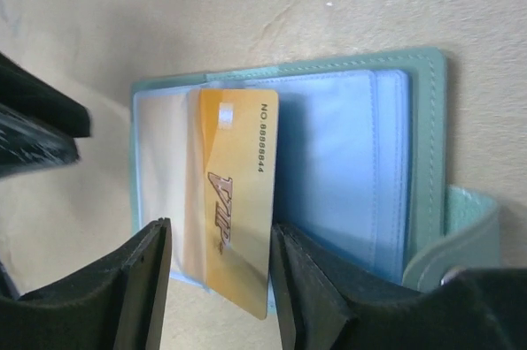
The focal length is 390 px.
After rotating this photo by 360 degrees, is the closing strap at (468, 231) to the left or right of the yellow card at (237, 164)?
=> right
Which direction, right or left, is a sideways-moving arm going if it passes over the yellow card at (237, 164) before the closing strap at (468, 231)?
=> right
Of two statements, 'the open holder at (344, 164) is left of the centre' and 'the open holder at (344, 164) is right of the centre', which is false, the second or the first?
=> the first
